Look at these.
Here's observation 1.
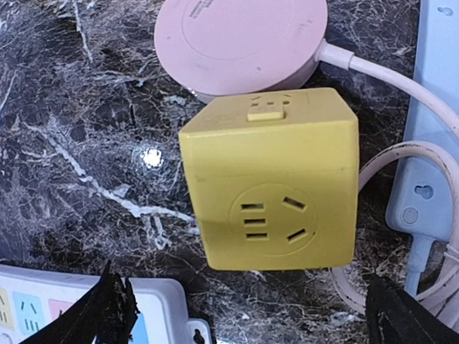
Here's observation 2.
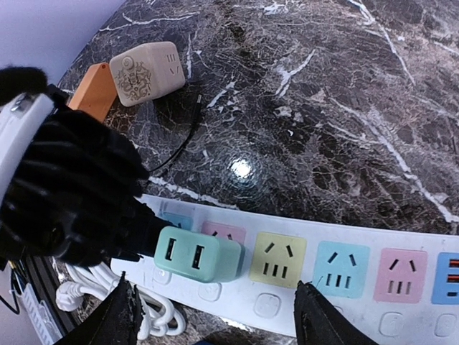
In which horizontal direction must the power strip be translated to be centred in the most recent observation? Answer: left
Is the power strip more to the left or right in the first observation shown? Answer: left
